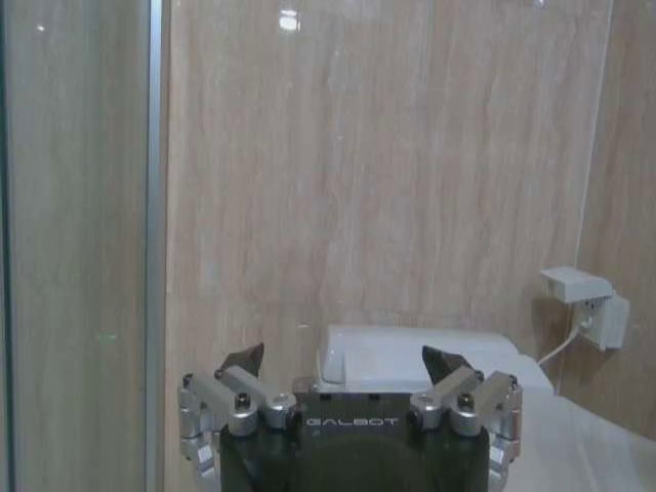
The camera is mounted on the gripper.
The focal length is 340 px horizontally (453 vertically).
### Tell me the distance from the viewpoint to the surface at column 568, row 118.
84.3 cm

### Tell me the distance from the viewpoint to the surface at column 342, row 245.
79.2 cm

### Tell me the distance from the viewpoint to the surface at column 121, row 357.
69.5 cm

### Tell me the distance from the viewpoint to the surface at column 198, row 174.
75.3 cm

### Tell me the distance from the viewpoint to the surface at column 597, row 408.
80.4 cm

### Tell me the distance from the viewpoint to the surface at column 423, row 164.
80.2 cm

